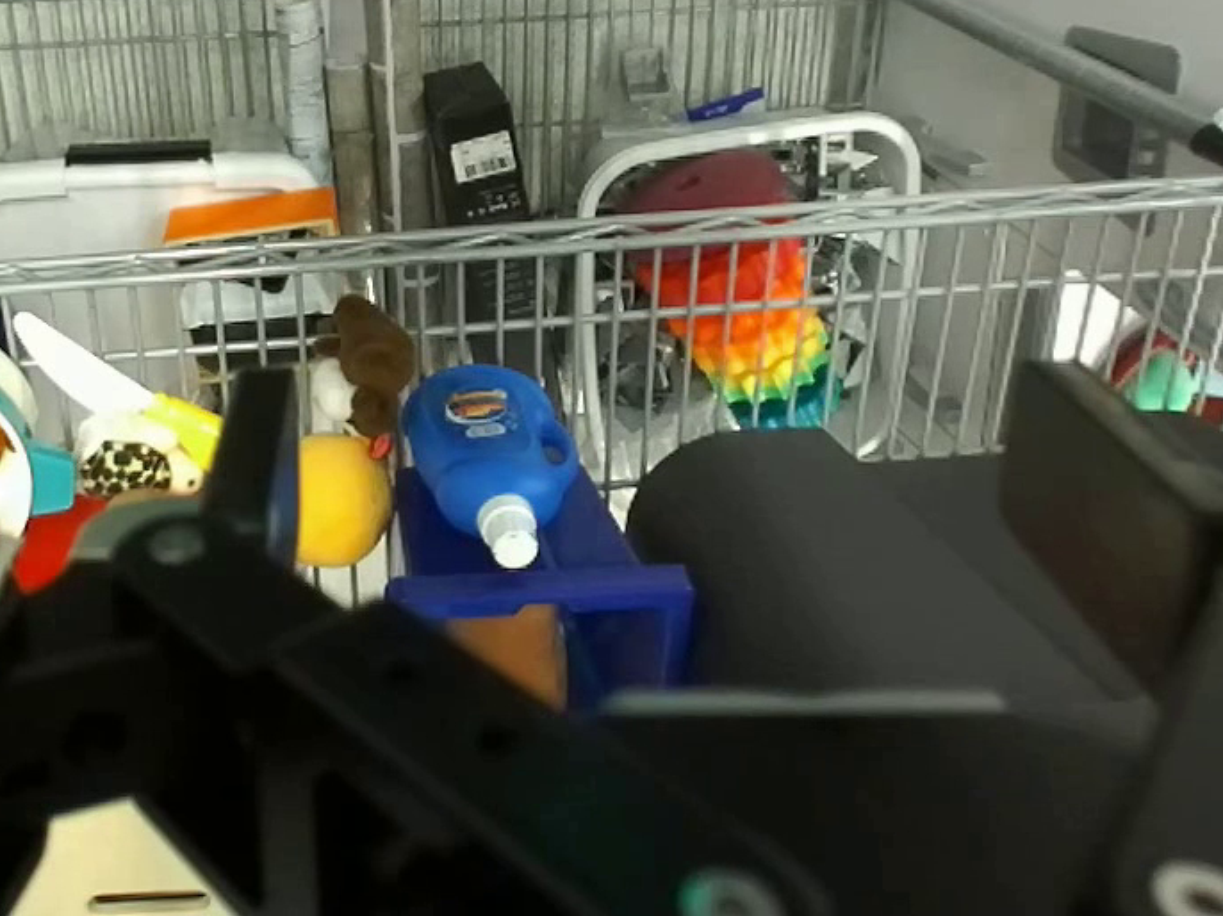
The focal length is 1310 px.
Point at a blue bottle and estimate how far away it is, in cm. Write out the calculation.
Pixel: (492, 451)
Edges: (432, 496), (562, 426)
Apparent size = sqrt((562 - 432)^2 + (496 - 426)^2) = 148 px
Real size: about 7.0 cm
Distance = focal length * real size / apparent size = 1310 * 7.0 / 148 = 62.0 cm
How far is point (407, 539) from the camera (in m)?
0.620
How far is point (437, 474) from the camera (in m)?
0.604
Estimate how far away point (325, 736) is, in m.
0.088
